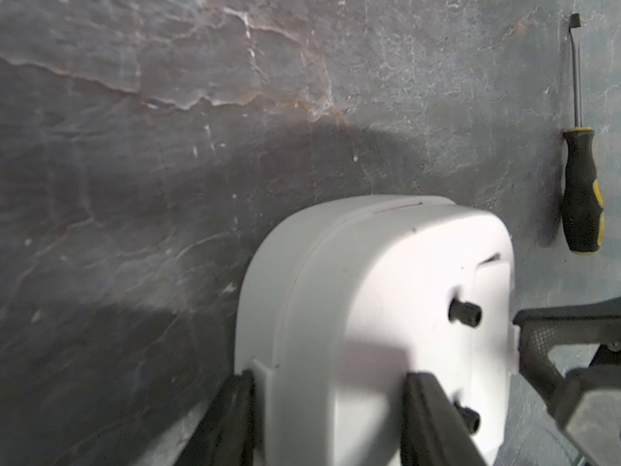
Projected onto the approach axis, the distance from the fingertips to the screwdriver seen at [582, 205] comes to 0.169 m.
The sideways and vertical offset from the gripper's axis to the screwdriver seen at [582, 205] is 0.177 m to the right and 0.048 m down.
